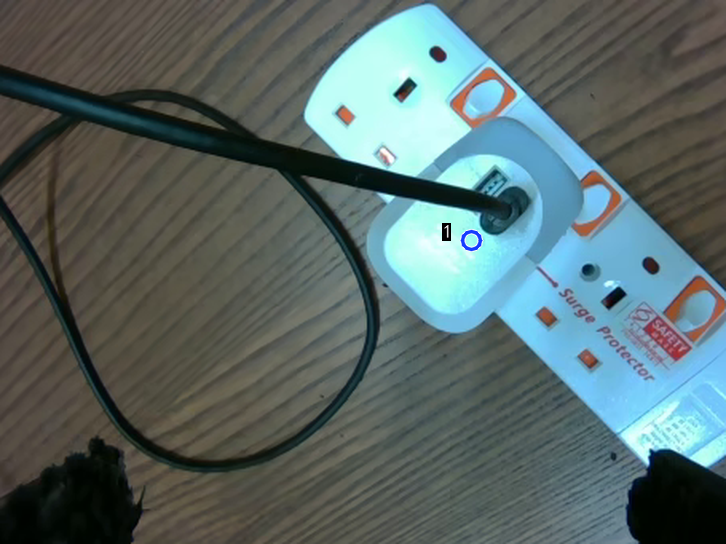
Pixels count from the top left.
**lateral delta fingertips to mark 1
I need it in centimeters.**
2.4 right

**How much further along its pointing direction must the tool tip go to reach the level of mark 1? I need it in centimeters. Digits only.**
8.4

